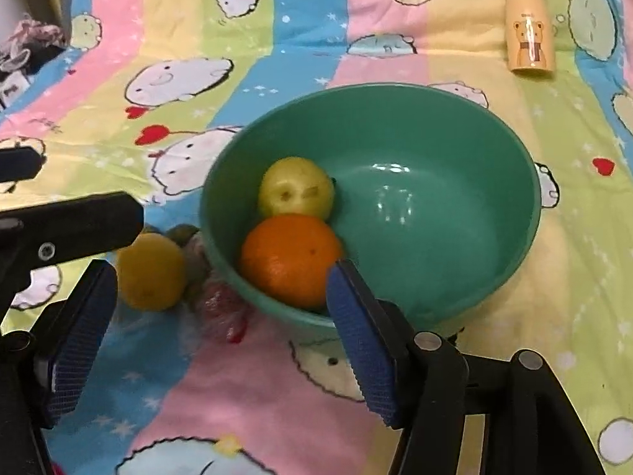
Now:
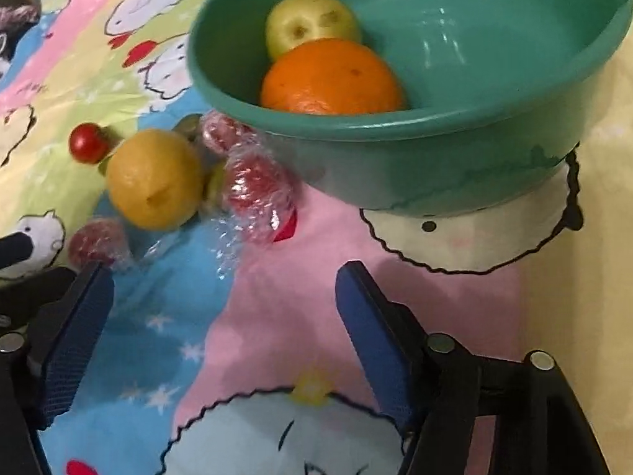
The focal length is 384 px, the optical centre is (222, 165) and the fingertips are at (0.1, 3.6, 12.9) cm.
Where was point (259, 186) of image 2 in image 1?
[225, 306]
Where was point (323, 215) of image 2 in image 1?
[263, 335]
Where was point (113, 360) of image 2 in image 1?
[94, 395]
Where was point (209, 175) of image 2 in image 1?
[190, 283]
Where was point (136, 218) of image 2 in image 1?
[129, 300]
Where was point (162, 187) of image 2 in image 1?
[152, 288]
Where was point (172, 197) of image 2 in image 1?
[158, 294]
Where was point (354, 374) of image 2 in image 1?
[257, 441]
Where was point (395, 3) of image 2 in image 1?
[368, 175]
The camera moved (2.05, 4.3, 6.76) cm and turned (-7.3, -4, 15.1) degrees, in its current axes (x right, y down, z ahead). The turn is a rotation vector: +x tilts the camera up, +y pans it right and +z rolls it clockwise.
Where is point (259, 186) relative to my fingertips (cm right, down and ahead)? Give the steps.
Same point in image 1: (225, 306)
Lens distortion: too large to triangulate
Depth ≈ 16.8 cm
Right of the camera = (x - centre x) · depth / focal length = (259 - 222) · 16.8 / 384 = 1.6 cm
Down from the camera = (y - centre y) · depth / focal length = (186 - 165) · 16.8 / 384 = 0.9 cm
Offset = (right, down, depth) - fingertips = (1.6, 0.9, 16.8) - (0.1, 3.6, 12.9) = (1.5, -2.7, 3.9) cm
Between the fingers? no
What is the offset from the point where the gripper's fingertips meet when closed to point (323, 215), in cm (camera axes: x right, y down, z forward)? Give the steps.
Same point in image 1: (263, 335)
Lens distortion: too large to triangulate
Depth ≈ 16.6 cm
Right of the camera ≈ 4.5 cm
Down from the camera ≈ 2.3 cm
Offset = (right, down, depth) - fingertips = (4.5, 2.3, 16.6) - (0.1, 3.6, 12.9) = (4.4, -1.3, 3.7) cm
Between the fingers? no
